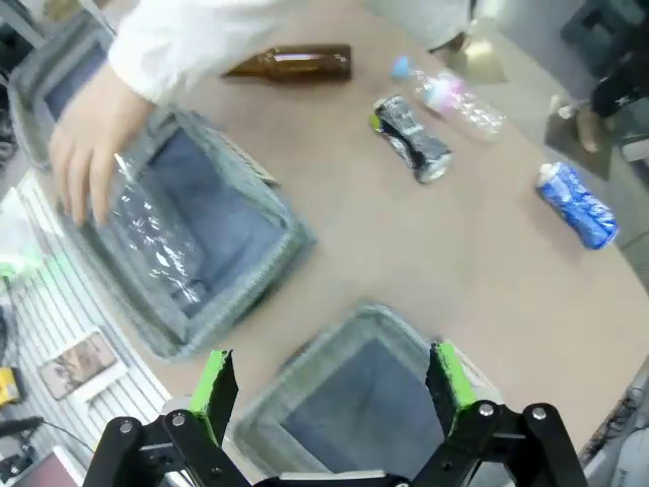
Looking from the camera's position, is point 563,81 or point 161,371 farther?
point 563,81

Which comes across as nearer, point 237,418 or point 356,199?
point 237,418

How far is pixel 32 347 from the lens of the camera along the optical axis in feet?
1.964

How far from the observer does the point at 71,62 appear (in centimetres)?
53.0

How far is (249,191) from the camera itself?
0.361 metres

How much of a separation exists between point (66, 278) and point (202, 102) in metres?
0.468

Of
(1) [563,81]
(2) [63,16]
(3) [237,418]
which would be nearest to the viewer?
(3) [237,418]

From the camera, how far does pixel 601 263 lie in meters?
0.413

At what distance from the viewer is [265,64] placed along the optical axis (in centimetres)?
44.6

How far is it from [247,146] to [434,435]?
447mm

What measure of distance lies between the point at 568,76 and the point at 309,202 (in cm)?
169.6

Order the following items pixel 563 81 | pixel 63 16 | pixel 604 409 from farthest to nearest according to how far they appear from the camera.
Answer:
1. pixel 563 81
2. pixel 63 16
3. pixel 604 409

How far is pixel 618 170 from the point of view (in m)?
1.271

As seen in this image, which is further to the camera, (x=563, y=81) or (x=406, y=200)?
(x=563, y=81)

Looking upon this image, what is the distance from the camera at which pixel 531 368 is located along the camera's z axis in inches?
16.00

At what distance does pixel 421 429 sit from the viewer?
40.0 centimetres

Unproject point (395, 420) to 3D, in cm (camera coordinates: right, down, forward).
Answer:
(8.6, 20.5, 40.4)

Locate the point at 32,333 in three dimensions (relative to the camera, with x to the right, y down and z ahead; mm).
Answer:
(-641, 181, 603)

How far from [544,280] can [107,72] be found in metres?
0.539

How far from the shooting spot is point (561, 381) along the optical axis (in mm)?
399

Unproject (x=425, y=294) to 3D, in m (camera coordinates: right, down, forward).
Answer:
(0.122, 0.053, 0.430)

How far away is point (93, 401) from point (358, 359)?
1.776 ft

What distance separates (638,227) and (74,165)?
6.308 feet
